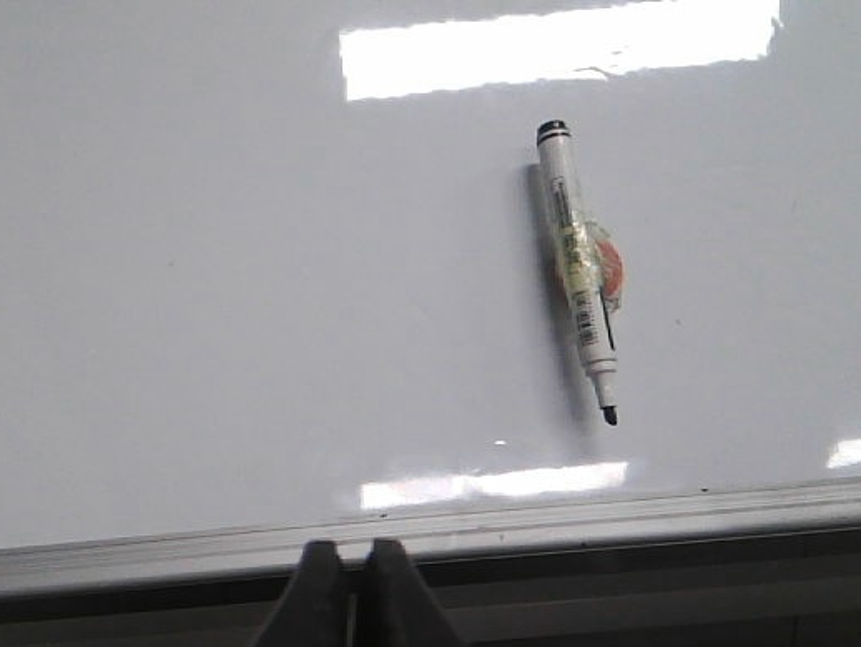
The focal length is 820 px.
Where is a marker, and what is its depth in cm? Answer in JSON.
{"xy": [579, 265], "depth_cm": 34.9}
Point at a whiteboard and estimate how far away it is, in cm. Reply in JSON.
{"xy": [191, 266], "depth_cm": 36.6}
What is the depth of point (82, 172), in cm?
37.5
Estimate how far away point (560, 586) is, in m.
0.360
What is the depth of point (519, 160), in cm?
38.5
